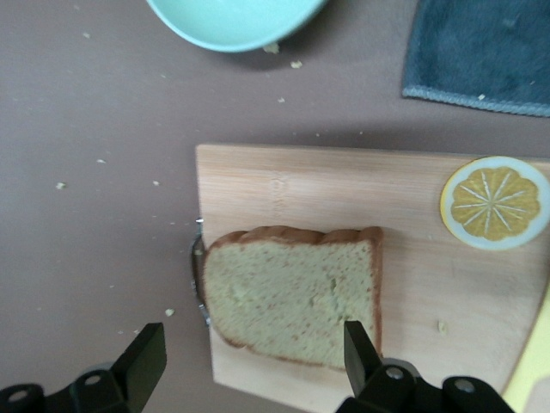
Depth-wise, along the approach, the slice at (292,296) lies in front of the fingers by 8.6 centimetres.
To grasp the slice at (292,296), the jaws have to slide right.
